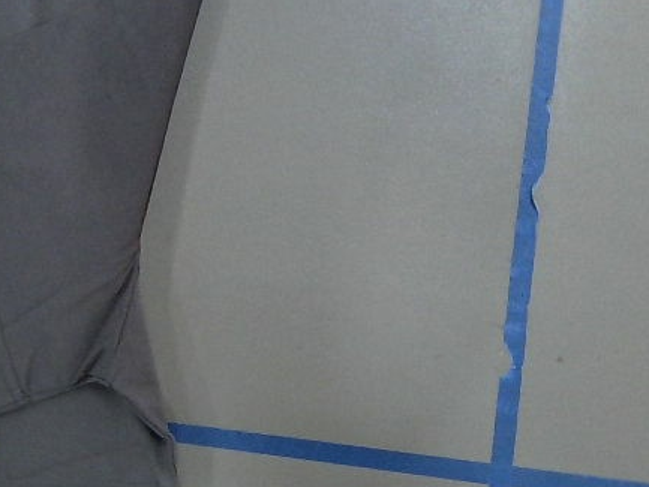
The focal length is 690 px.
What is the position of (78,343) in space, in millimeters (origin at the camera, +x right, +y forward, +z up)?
(-123, 337, -50)

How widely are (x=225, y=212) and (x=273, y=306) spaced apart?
2.06 inches

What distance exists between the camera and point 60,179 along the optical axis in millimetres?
343

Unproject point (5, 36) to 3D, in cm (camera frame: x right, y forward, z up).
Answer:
(-16.5, 35.0, 10.7)

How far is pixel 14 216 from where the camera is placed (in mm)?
343

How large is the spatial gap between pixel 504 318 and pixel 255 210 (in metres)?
0.129

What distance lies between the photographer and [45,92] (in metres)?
0.348

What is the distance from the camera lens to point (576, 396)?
32.9 centimetres

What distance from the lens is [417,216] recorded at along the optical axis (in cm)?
33.6

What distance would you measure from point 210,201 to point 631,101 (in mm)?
203

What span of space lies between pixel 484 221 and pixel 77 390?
21.6 centimetres

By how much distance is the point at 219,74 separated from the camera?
1.130 ft

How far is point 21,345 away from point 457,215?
22.5 cm

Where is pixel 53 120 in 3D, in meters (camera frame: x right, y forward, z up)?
(-0.138, 0.346, 0.063)

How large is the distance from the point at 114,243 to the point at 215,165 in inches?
2.51

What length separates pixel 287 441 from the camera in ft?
1.092

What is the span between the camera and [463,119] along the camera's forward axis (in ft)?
1.108

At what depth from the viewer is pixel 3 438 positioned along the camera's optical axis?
336 mm
